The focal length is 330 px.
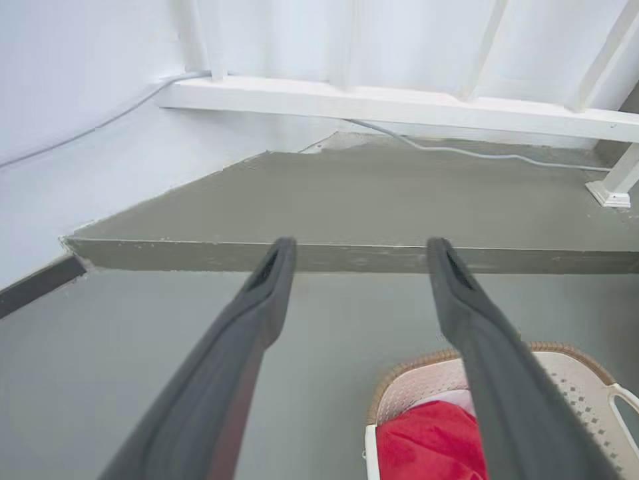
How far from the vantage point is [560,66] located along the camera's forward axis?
68.0 cm

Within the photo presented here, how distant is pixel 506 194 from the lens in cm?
65.1

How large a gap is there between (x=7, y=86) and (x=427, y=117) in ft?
1.783

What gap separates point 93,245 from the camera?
54.2 centimetres

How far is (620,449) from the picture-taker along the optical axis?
0.317 metres

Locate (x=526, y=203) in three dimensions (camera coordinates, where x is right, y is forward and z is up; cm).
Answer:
(43.2, 63.3, 7.6)

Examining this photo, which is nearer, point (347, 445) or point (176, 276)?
point (347, 445)

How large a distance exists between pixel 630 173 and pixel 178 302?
0.905 m

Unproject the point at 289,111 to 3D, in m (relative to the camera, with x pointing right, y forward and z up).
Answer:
(-0.046, 0.507, 0.202)

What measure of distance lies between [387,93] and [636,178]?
57.2 cm

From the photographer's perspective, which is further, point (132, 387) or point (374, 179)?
point (374, 179)

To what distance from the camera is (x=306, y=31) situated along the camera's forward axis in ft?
1.908

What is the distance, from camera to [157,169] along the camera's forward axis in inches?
22.36

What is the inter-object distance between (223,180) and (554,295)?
672mm

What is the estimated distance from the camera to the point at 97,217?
547 millimetres

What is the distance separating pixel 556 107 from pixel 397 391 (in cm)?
53.8

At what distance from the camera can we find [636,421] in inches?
16.73

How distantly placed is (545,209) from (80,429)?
0.848 metres

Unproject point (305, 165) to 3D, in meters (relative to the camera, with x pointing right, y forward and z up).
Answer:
(-0.029, 0.686, 0.158)

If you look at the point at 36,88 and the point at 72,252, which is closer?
the point at 36,88

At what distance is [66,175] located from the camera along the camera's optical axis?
1.551 ft
